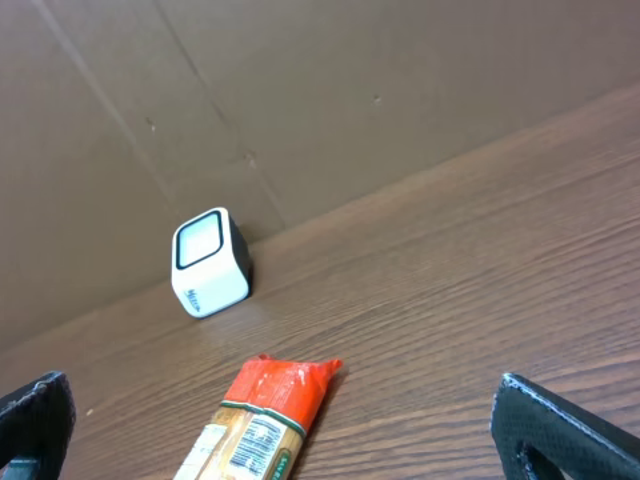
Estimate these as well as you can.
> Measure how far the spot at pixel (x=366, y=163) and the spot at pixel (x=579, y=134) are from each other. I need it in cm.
25.3 cm
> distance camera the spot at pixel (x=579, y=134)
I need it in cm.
51.5 cm.
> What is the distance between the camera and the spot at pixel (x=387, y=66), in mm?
I'd say 555 mm.
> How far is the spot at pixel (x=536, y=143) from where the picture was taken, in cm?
53.9 cm or so.
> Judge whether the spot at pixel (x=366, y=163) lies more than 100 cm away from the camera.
No
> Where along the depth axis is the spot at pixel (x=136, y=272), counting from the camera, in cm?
The spot at pixel (x=136, y=272) sits about 73.4 cm away.
